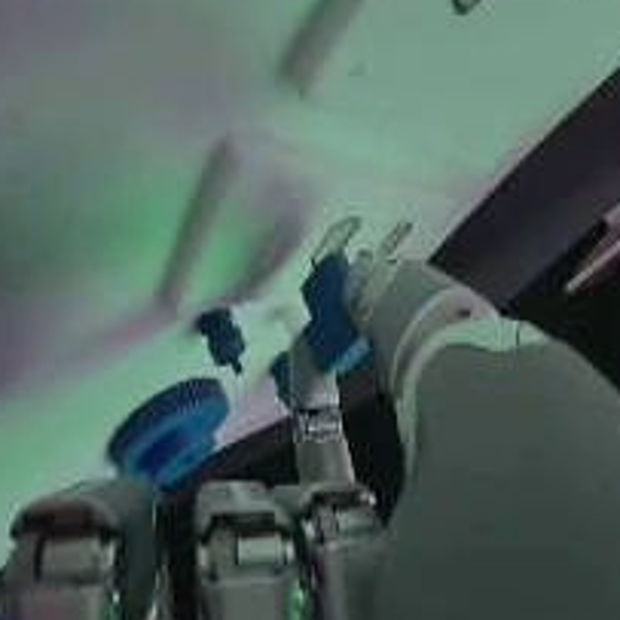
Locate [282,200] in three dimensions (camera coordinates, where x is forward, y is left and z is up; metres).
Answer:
(0.120, 0.008, 0.025)

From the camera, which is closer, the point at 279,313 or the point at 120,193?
the point at 120,193

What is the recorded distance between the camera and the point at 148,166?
0.09 metres

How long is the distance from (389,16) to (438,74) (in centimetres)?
3.0

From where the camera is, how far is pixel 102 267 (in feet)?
0.34

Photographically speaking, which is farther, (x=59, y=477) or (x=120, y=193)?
(x=59, y=477)

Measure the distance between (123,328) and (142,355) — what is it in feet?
0.07

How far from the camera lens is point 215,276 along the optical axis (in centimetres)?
12.9

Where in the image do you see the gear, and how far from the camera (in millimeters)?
(169,435), 188 millimeters

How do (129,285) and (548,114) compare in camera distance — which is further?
(548,114)

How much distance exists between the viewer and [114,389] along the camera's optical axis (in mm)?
151

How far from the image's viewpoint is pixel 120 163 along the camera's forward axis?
87 millimetres

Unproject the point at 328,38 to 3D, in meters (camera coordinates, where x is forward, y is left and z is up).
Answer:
(0.087, -0.002, 0.048)

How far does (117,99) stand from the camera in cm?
7.6

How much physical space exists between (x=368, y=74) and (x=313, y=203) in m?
0.04

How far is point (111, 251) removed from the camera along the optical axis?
103 millimetres

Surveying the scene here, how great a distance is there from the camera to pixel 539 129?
172mm
